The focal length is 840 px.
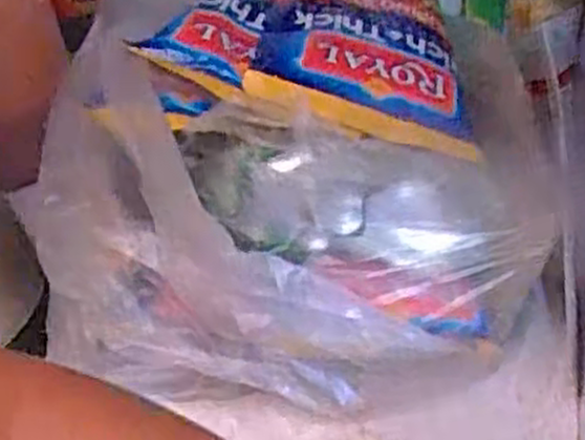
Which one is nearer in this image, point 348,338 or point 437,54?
point 348,338

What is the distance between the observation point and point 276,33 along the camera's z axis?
20.81 inches

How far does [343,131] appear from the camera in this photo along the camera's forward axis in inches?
19.33

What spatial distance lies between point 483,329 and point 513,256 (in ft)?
0.198

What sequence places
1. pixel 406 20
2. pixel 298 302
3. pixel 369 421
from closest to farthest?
pixel 298 302 → pixel 369 421 → pixel 406 20

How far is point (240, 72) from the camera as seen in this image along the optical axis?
1.632 ft

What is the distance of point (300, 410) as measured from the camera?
1.663 ft

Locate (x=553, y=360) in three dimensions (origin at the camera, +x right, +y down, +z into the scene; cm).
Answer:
(16.4, 8.8, 53.5)

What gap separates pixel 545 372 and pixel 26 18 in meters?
0.435

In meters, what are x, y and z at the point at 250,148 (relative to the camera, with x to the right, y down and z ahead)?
(-0.025, -0.042, 0.488)

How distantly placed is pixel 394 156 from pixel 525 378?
16.4cm

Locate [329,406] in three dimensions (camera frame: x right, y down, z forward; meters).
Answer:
(0.022, 0.112, 0.509)

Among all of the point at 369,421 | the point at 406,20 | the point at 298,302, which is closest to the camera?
the point at 298,302

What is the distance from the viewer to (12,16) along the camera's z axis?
23.74 inches

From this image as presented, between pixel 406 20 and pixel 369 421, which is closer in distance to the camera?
pixel 369 421

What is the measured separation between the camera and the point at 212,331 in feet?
1.553

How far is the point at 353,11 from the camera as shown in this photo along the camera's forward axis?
557mm

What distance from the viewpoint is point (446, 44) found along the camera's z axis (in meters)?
0.563

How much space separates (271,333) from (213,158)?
0.109 metres

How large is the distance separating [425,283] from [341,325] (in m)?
0.057

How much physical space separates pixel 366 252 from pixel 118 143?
165mm

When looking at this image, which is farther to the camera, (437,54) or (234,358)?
(437,54)

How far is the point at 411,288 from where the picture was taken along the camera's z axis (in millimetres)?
487
